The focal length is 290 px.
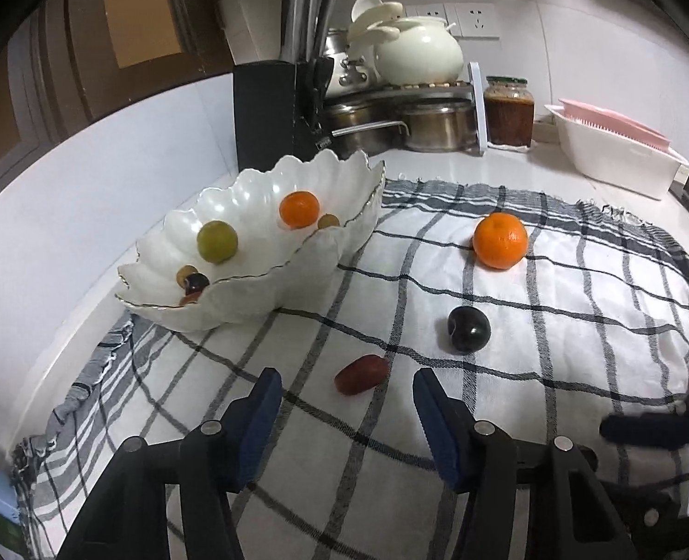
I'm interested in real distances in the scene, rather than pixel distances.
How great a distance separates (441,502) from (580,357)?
0.12m

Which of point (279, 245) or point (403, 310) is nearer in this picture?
point (403, 310)

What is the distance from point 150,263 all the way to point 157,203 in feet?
0.43

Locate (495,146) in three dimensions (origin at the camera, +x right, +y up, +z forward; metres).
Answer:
(0.288, 0.262, 0.448)

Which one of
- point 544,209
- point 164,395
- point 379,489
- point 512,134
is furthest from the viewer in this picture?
point 512,134

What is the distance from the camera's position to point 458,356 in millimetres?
156

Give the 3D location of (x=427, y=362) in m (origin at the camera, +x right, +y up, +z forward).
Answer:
(0.049, -0.048, 0.159)

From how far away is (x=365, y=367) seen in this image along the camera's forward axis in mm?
154

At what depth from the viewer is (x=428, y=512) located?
9.4 cm

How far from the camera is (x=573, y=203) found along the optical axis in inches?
9.99

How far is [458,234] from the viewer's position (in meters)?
0.25

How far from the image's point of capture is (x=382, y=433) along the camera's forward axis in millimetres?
132

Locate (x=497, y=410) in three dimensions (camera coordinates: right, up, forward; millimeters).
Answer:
(81, -68, 123)

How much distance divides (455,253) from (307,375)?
0.16 metres

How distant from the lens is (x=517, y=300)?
0.577 feet

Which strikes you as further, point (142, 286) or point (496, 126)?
point (496, 126)

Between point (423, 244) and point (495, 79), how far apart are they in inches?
16.35

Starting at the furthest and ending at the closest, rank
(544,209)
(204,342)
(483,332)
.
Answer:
1. (544,209)
2. (204,342)
3. (483,332)

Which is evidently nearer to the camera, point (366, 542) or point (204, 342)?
point (366, 542)

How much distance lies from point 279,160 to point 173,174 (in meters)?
0.17

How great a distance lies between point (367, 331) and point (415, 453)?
0.09 m

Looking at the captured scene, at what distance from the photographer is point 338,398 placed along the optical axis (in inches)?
6.08

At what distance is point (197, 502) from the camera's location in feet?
0.14
